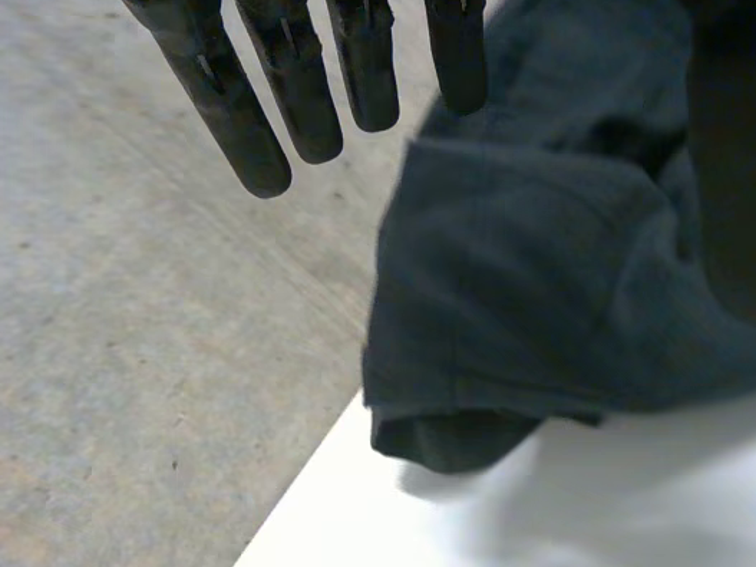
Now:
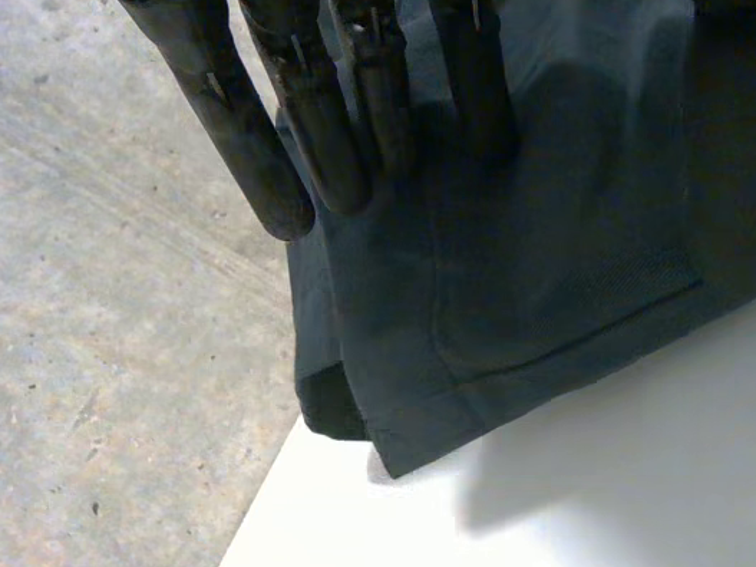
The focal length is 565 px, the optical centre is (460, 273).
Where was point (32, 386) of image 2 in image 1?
[143, 361]
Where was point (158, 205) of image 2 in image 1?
[254, 227]
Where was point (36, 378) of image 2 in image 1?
[147, 355]
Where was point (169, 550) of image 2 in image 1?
[224, 509]
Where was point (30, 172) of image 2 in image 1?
[165, 190]
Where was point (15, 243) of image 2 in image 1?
[145, 245]
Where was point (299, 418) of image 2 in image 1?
[339, 421]
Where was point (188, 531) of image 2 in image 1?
[240, 496]
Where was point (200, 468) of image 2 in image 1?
[256, 447]
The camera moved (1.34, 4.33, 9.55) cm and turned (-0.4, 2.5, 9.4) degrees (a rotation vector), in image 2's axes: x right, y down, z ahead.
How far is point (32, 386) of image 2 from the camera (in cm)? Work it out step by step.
Match in image 1: (143, 361)
Lens distortion: small
Corrected for the turn = (143, 361) rotated by (0.4, -2.5, -9.4) degrees = (129, 413)
Shift in x = 129 - 32 = 97 px
Pixels from centre = 129 - 460 = -331 px
Depth = (focal length * move right - pixels from centre * move ahead) / shift = (565 * 1.34 - (-331) * 9.55) / 97 = (757.1 - (-3161.05)) / 97 = 3918.15 / 97 = 40.4 cm
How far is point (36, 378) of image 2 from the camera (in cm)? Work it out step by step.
Match in image 1: (147, 355)
Lens distortion: small
Corrected for the turn = (147, 355) rotated by (0.4, -2.5, -9.4) degrees = (132, 406)
Shift in x = 132 - 36 = 96 px
Pixels from centre = 132 - 460 = -328 px
Depth = (focal length * move right - pixels from centre * move ahead) / shift = (565 * 1.34 - (-328) * 9.55) / 96 = (757.1 - (-3132.4)) / 96 = 3889.5 / 96 = 40.5 cm
